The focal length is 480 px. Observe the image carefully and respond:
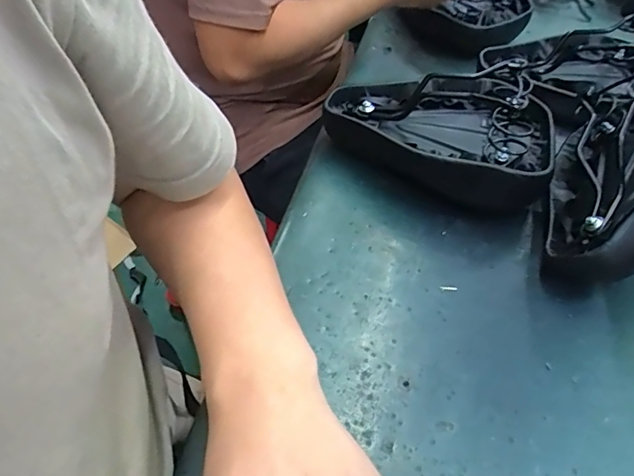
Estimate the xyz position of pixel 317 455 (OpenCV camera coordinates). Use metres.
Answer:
(0.001, 0.105, 0.230)

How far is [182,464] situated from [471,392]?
22.7 centimetres

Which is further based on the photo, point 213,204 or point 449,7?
point 449,7

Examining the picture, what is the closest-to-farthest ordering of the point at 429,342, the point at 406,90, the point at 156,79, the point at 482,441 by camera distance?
1. the point at 156,79
2. the point at 482,441
3. the point at 429,342
4. the point at 406,90

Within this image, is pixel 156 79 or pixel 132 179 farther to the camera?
pixel 132 179

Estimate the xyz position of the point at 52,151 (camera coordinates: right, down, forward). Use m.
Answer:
(-0.099, -0.033, 0.187)

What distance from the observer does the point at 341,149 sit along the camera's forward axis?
567 mm

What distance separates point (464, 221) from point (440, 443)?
241 millimetres

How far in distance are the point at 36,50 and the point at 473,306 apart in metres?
0.384

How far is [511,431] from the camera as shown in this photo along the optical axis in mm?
360

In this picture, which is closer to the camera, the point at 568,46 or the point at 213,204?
the point at 213,204

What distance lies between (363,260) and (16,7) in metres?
0.357

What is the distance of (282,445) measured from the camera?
0.749ft

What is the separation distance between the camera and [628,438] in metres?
0.357

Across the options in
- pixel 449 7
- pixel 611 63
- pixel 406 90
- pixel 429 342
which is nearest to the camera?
pixel 429 342

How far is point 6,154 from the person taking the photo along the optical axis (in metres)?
0.168

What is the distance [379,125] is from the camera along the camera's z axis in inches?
21.92

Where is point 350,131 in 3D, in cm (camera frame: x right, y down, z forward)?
(4.0, -12.3, 54.7)

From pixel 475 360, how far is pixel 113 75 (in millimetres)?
342

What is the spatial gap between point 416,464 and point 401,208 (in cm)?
27.1

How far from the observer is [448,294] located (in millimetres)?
448

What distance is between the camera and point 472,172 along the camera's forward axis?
47.8cm

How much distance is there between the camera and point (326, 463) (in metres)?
0.230
